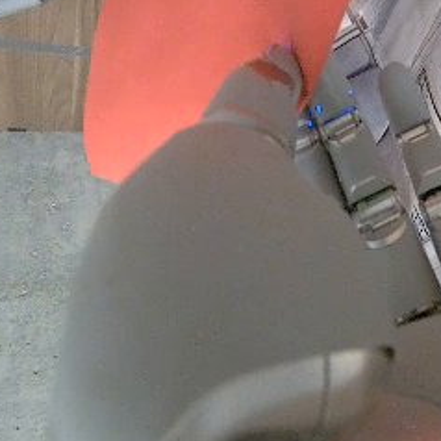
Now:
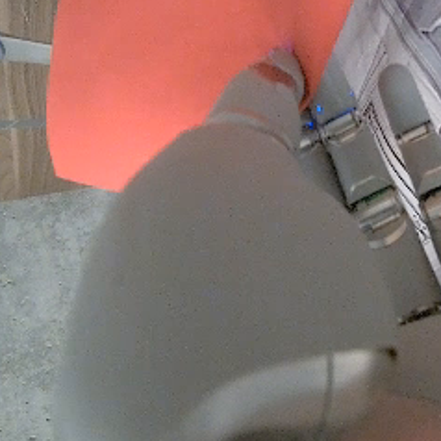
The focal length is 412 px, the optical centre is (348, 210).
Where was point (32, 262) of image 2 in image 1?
[77, 192]
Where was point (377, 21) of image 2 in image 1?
out of view
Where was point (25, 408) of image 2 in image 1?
[53, 327]
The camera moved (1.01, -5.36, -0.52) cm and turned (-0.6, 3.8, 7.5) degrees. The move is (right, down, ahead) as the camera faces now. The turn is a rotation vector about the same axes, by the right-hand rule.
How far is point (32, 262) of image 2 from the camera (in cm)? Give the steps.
In image 1: (77, 192)
Lens distortion: small, but non-square pixels can throw off triangulation
Depth ≈ 72.3 cm
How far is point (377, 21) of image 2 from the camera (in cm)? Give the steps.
In image 1: out of view, so can't triangulate
Depth ≈ 50.9 cm
